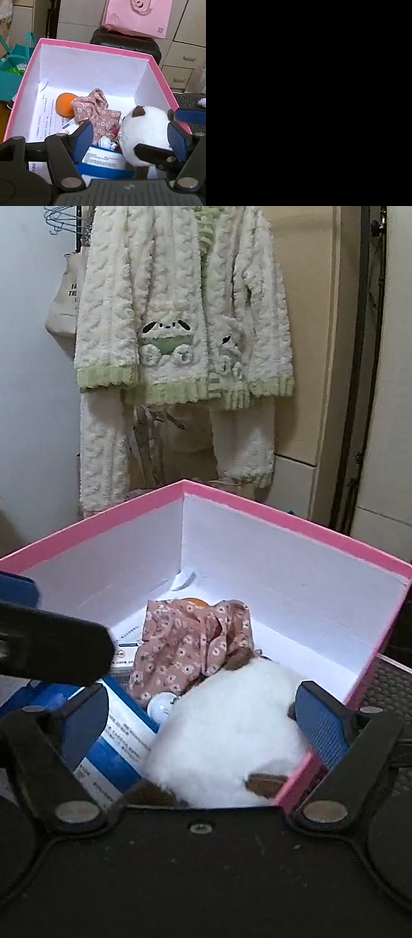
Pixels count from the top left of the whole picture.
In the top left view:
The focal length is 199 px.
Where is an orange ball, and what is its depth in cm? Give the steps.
Position in the image: (65, 104)
Opposite edges: (63, 117), (67, 92)
Size in pixels = √((67 - 63)² + (117 - 92)²) = 25 px
Physical size ≈ 4.1 cm
Depth = focal length × physical size / size in pixels = 199 × 4.1 / 25 = 32.6 cm
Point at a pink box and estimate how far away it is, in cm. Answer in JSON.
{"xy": [153, 71], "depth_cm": 34.4}
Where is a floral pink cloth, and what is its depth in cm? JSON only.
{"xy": [96, 111], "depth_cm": 28.0}
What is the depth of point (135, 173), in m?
0.221
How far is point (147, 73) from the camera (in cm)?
36.8
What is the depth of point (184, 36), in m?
1.210
